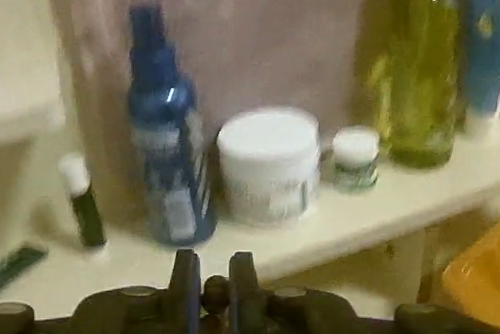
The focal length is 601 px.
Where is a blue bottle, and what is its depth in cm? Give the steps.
Position in the image: (170, 157)
Opposite edges: (131, 132), (198, 121)
Apparent span = √((198 - 131)² + (132 - 121)²) = 68 px
Real span ≈ 3.7 cm
Depth = focal length · real span / apparent span = 601 · 3.7 / 68 = 32.7 cm
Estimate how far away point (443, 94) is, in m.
0.373
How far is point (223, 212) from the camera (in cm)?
38.2
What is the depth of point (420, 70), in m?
0.367
